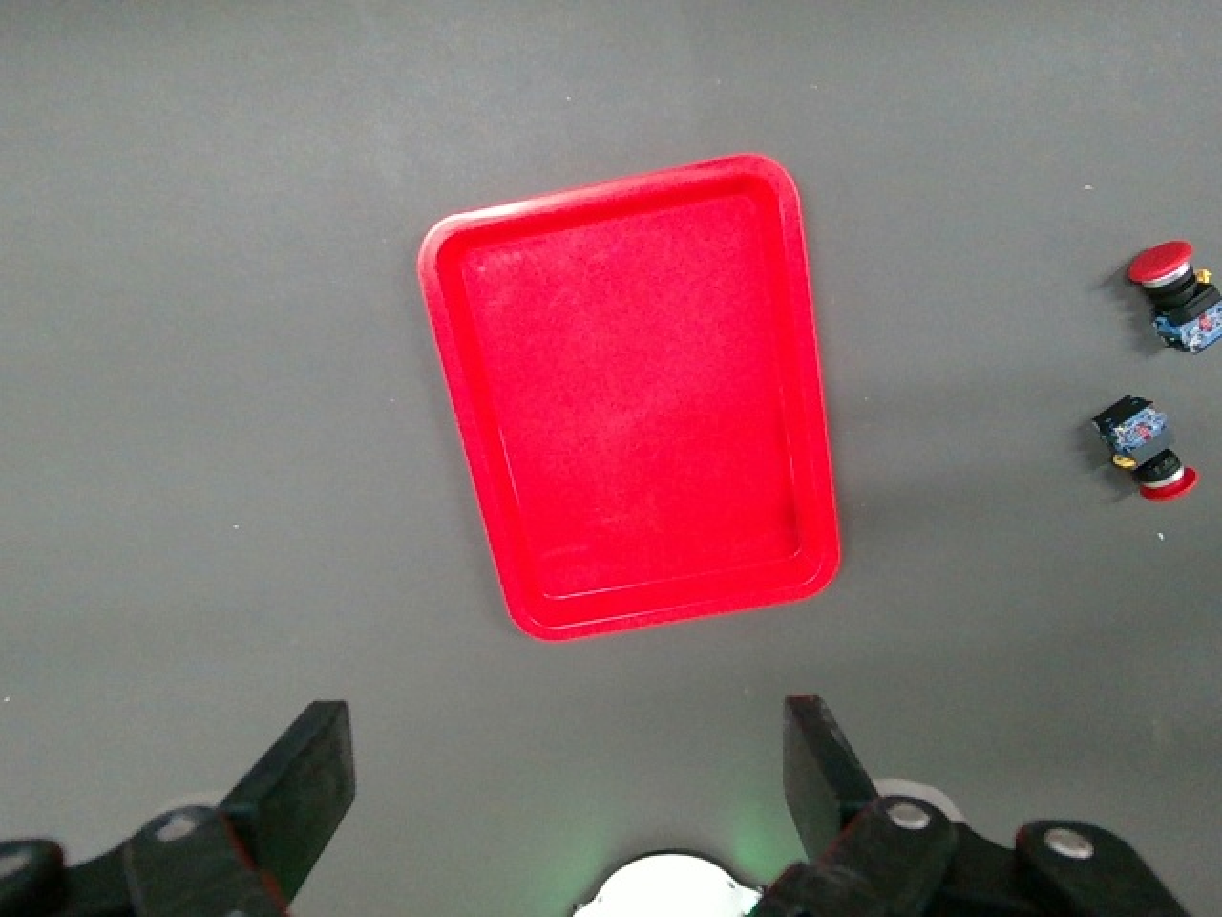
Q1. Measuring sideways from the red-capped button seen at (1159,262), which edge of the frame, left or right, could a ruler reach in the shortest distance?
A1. right

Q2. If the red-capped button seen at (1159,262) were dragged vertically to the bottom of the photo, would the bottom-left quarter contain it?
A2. no

